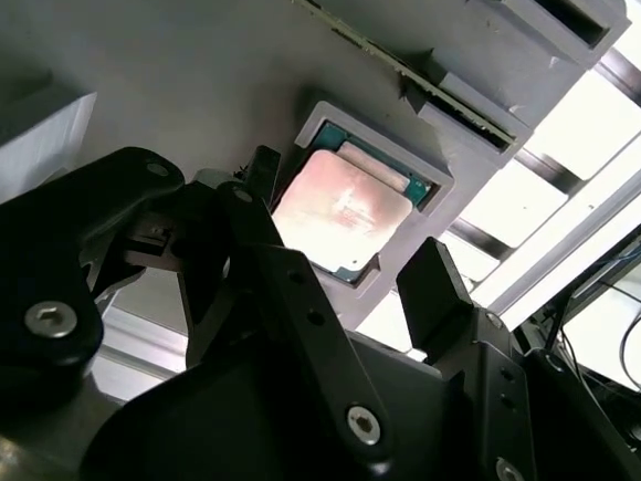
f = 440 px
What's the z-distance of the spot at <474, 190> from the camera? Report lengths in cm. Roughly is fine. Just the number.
17
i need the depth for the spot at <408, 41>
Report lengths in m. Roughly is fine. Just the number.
0.14
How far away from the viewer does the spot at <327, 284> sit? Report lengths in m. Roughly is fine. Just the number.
0.18
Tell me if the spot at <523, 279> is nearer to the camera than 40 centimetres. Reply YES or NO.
YES
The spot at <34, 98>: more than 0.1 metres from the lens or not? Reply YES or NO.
YES
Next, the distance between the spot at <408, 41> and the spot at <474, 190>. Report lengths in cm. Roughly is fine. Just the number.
6
